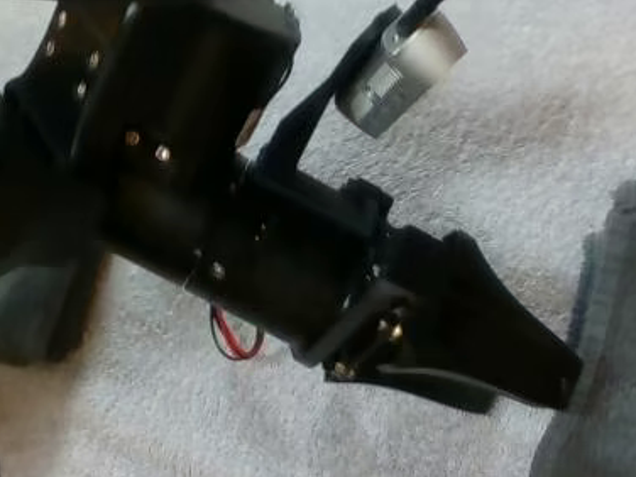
From the surface at [581, 134] to the surface at [178, 350] it is 23.1cm.
The surface at [345, 43] is at a depth of 57.6cm.
The distance between the lens and the surface at [178, 350] is 54.2cm.
Along the camera's viewing axis, the surface at [193, 356] is 53.6cm out.
